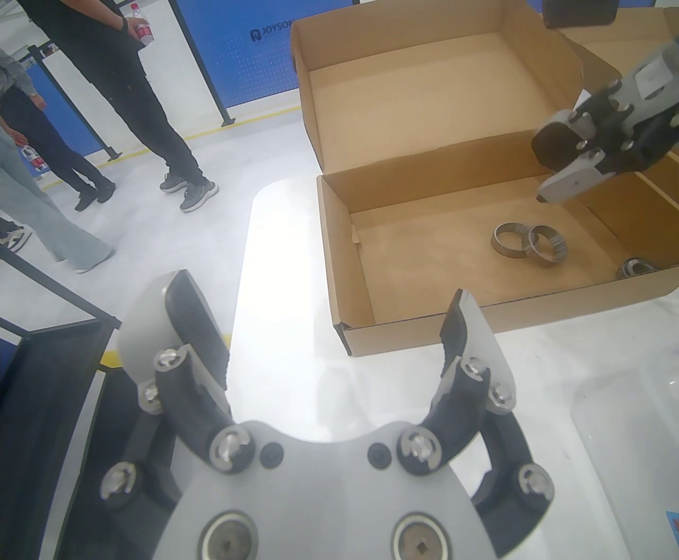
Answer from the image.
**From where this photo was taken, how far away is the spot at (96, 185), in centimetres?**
210.3 cm.

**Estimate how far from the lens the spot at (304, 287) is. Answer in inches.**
12.2 in.

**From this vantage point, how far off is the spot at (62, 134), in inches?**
99.0 in.

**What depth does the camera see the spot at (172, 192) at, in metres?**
1.987 m.

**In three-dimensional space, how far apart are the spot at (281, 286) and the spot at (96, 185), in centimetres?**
279.7 cm.

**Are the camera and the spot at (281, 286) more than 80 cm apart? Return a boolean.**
False

